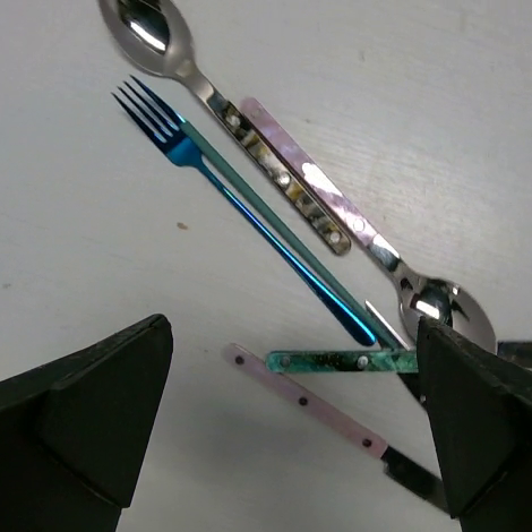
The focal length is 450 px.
Give the lateral move that would center the gripper on the pink handle at pixel 363,438.
Options: right 1.5 in | left 1.5 in
right 1.5 in
Give the lateral move that would center the gripper on the spoon at pixel 149,28.
Options: left 3.4 in | right 3.4 in
left 3.4 in
how far in front of the tool tip is the pink handle at pixel 363,438, along the approach
0.5 in.
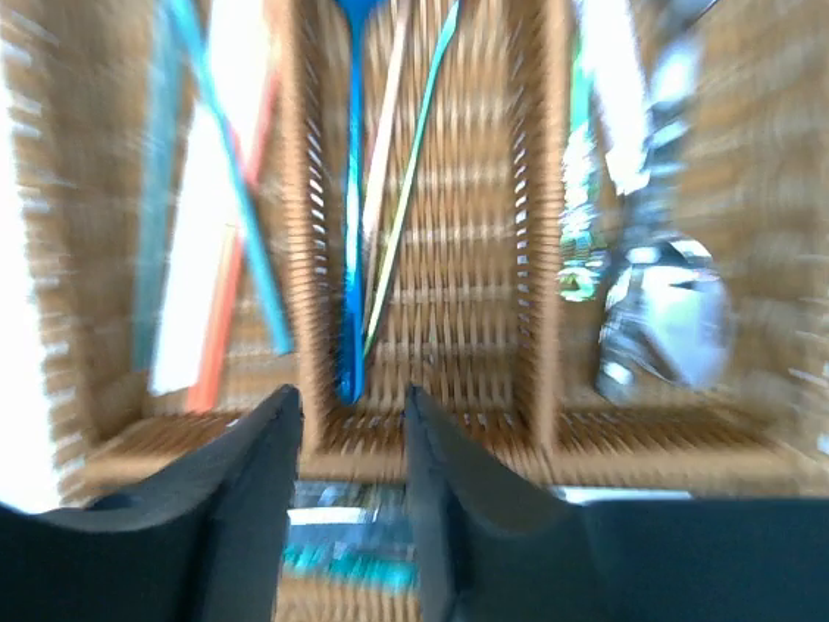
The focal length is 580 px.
how far in front of the tool tip is the blue fork, along the approach
Options: 6.9 in | 4.5 in | 2.9 in | 1.9 in
6.9 in
